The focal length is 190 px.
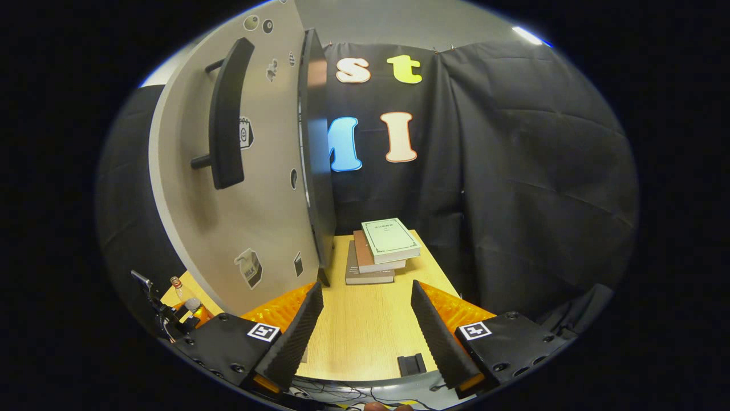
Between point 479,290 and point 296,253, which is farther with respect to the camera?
point 479,290

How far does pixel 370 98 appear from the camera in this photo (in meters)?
0.71

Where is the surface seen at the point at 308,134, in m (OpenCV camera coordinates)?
(-0.127, -0.189, 0.357)

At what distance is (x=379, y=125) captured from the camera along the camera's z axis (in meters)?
0.75

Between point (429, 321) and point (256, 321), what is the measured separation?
0.348 ft

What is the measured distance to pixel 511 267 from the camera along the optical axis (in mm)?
551

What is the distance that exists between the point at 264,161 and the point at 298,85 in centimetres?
26.3

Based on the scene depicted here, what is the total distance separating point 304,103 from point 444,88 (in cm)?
79.7

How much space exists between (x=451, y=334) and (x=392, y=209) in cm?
81.1

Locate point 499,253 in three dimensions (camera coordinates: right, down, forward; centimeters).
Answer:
(57.6, 21.4, 60.8)

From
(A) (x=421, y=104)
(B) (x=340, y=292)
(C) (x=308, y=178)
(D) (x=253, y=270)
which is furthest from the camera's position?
(A) (x=421, y=104)

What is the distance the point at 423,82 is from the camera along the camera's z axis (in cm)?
70.1

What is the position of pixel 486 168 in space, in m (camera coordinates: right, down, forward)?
(0.512, -0.200, 0.632)

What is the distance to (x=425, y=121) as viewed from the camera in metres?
0.76

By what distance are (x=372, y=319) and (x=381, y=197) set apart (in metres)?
0.60

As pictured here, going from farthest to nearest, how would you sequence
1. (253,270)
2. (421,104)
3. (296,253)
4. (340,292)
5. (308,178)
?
(421,104) > (340,292) > (308,178) > (296,253) > (253,270)

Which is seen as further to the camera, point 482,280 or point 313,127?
point 482,280

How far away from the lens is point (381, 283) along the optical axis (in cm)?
53.3

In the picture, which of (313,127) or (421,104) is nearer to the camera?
(313,127)

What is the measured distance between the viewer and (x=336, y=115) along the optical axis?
2.300 feet

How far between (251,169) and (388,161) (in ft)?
2.31

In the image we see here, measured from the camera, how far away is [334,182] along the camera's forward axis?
775 mm

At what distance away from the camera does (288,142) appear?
0.934 ft
